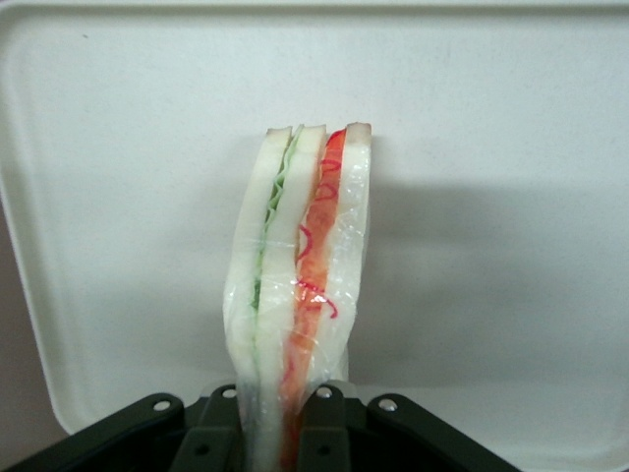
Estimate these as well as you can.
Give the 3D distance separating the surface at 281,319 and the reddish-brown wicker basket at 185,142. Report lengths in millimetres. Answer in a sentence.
The camera can't see the reddish-brown wicker basket from here.
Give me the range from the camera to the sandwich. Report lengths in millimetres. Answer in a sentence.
It's 126 mm away.
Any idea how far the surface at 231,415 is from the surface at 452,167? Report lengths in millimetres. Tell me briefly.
Straight line: 155 mm.
